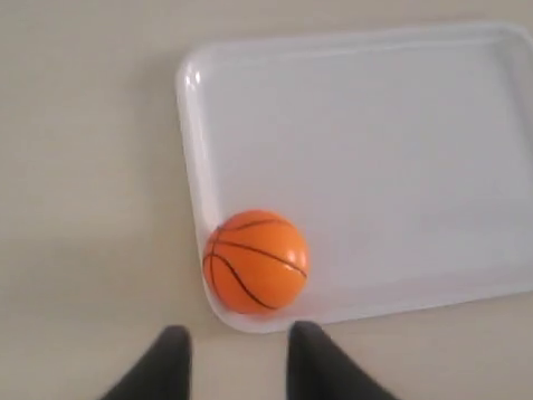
Prompt: Determine the physical width of the orange ball. Write numbers in words.
Response: fifty-six millimetres

Prompt: Depth-wise, the white tray or the orange ball: which comes first?
Response: the orange ball

